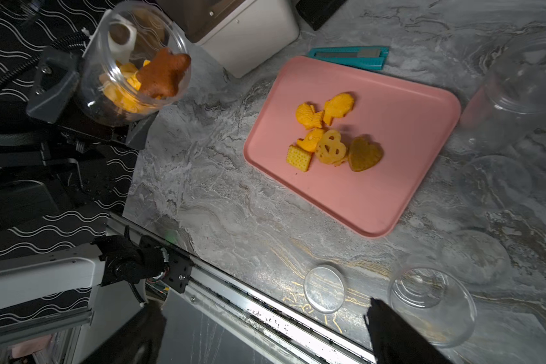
Suppose the emptied jar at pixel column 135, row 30 and the teal cutter trade spots. Would the emptied jar then be the one farther left in the image? Answer: no
From the camera's view, which of the two is not the leftmost: the emptied jar or the teal cutter? Answer: the teal cutter
To set a cup down as far from the pink tray at pixel column 407, row 114 as possible, which side of the image should it go on, left or right? Answer: left
Imagine walking toward the camera from a point far beyond both objects along its line of sight. Which would you reach first, the emptied jar or the teal cutter? Answer: the teal cutter
Which side border of the image, right or left, has less space between it and the pink tray at pixel column 407, row 114? Answer: right
